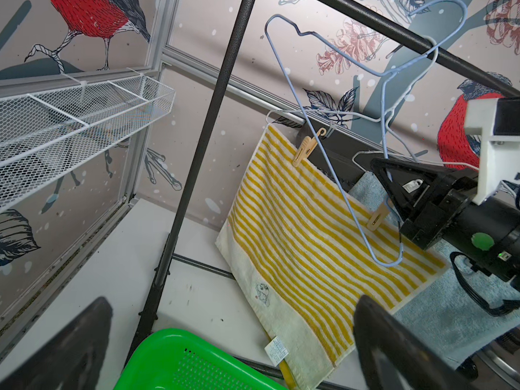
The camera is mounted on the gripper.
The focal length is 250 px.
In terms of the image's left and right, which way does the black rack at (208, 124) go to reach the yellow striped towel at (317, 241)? right
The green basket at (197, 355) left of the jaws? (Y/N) Y
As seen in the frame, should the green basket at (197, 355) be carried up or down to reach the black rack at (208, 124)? up
